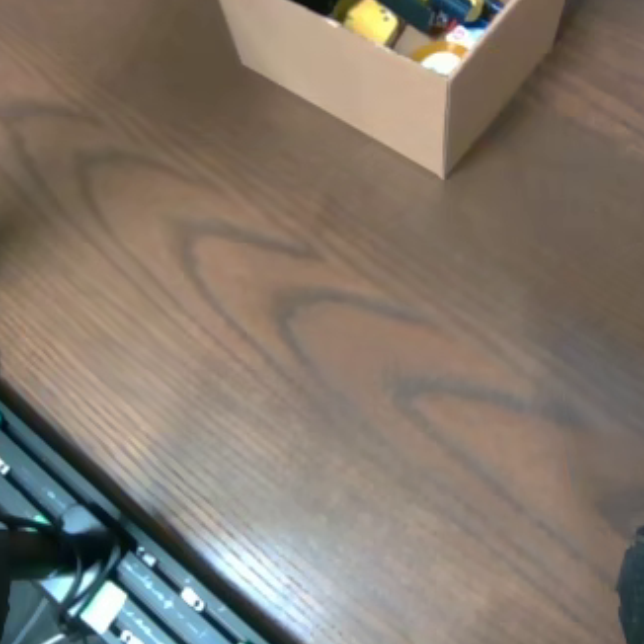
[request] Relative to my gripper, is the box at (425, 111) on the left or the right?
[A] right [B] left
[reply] [A]
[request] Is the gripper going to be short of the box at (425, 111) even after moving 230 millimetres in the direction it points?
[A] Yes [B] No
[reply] [A]
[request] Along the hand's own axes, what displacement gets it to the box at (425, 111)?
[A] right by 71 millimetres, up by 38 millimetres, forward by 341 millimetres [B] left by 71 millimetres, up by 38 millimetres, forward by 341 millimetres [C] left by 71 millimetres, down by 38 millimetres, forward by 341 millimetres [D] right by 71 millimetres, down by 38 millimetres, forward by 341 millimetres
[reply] [A]
